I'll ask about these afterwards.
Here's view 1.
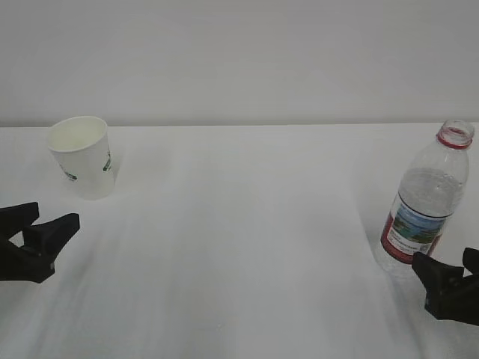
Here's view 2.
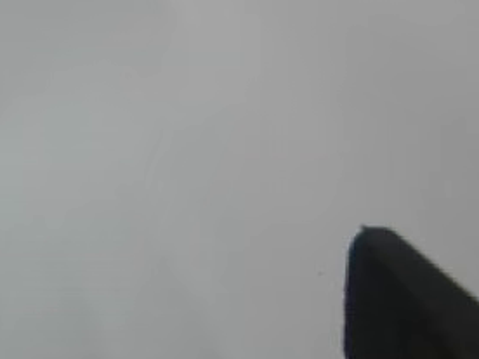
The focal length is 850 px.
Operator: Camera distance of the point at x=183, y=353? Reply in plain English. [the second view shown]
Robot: The range from the camera to the point at x=183, y=353 is 23.8 centimeters.
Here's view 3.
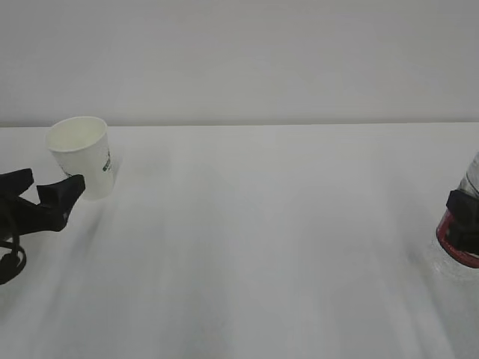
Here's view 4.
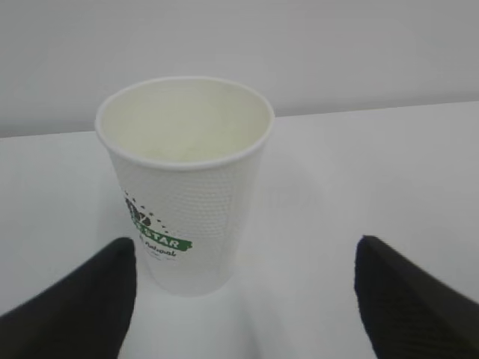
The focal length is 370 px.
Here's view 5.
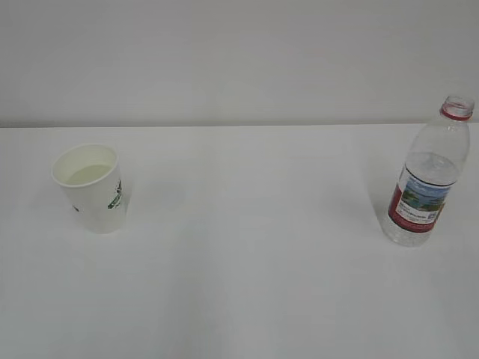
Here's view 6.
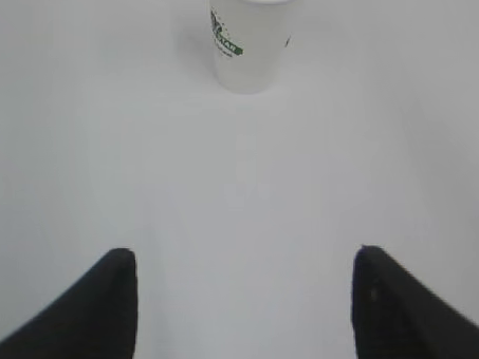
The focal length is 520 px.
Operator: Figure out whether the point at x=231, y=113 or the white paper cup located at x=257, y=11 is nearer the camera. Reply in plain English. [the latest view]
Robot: Out of the white paper cup located at x=257, y=11 and the point at x=231, y=113, closest to the camera is the white paper cup located at x=257, y=11.
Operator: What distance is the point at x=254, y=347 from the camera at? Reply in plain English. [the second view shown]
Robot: In camera coordinates, the point at x=254, y=347 has a depth of 24.3 centimeters.
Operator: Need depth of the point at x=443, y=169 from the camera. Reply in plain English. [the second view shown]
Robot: Measured from the camera, the point at x=443, y=169 is 29.8 centimeters away.
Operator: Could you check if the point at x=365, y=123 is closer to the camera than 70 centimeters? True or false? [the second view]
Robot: True.
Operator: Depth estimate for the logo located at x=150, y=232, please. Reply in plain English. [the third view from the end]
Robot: From the lens, the logo located at x=150, y=232 is about 19.1 centimeters away.
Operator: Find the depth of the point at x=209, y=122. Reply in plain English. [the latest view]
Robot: Measured from the camera, the point at x=209, y=122 is 45.3 centimeters away.
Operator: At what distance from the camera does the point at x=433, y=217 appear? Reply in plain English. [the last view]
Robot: Seen from the camera, the point at x=433, y=217 lies at a depth of 41.4 centimeters.
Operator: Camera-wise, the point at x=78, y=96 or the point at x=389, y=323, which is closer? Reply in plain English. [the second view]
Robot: Out of the point at x=78, y=96 and the point at x=389, y=323, closest to the camera is the point at x=389, y=323.
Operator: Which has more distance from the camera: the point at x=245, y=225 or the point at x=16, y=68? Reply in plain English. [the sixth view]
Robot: Comparing the point at x=245, y=225 and the point at x=16, y=68, the more distant object is the point at x=16, y=68.
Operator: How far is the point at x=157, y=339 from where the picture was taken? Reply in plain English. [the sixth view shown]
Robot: The point at x=157, y=339 sits 34.6 centimeters from the camera.
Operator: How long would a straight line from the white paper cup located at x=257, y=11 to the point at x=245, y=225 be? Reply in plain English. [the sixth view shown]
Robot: The white paper cup located at x=257, y=11 and the point at x=245, y=225 sit about 16.1 centimeters from each other.
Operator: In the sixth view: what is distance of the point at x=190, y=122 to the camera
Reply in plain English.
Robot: Along the camera's viewing axis, the point at x=190, y=122 is 45.0 centimeters out.
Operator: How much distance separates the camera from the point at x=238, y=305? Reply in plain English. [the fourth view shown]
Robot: In camera coordinates, the point at x=238, y=305 has a depth of 23.1 centimeters.
